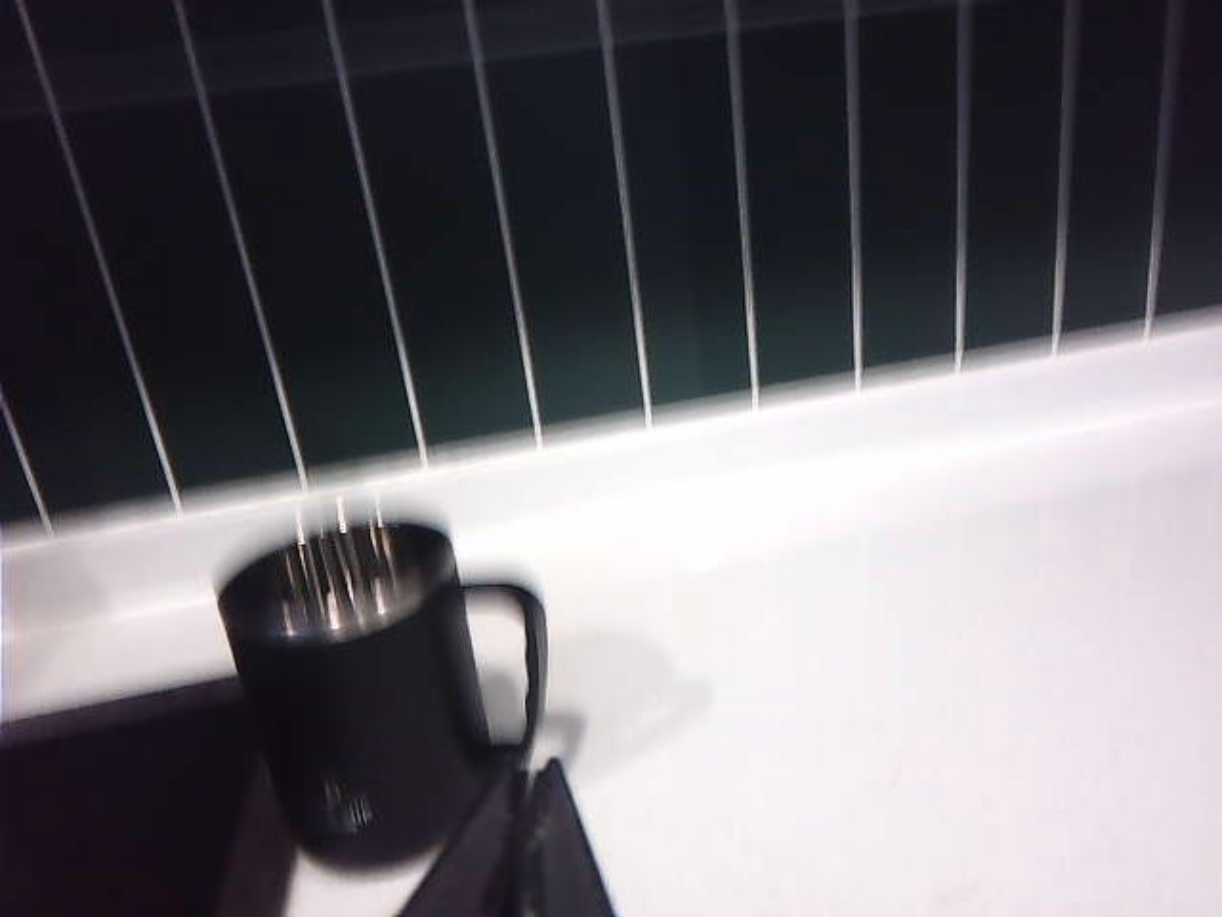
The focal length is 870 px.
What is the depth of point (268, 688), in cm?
29.7
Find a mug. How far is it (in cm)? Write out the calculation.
Location: (388, 702)
Edge pixels: (257, 728), (544, 635)
Size in the image = √((544 - 257)² + (728 - 635)²) = 302 px
Physical size ≈ 10.5 cm
Depth = focal length · physical size / size in the image = 870 · 10.5 / 302 = 30.2 cm
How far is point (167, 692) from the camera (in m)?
0.447
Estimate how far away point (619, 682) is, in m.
0.419
